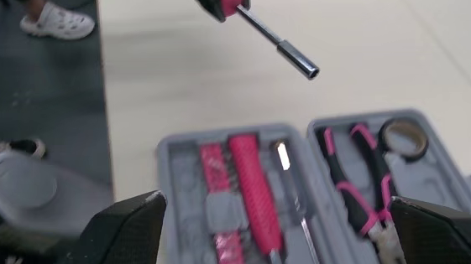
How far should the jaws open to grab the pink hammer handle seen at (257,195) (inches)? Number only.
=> 0.8
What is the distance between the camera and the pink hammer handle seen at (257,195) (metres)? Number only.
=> 0.249
